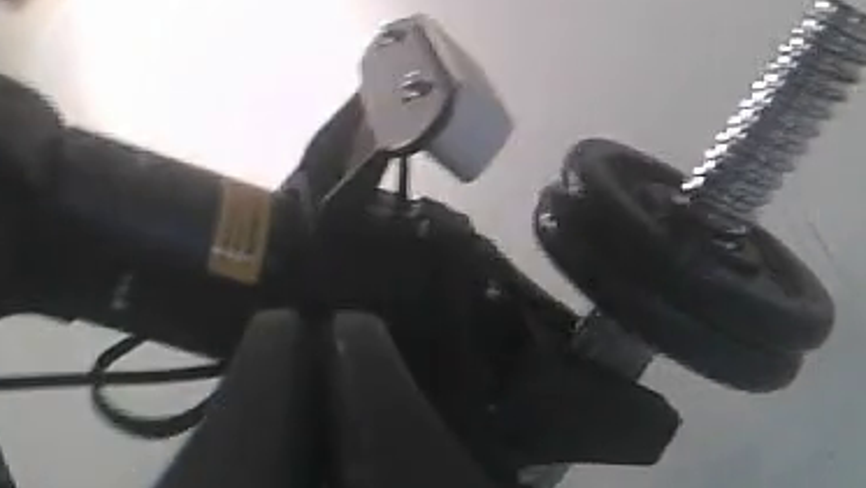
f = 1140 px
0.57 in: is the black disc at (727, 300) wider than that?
Yes
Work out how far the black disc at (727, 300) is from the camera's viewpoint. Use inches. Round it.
11
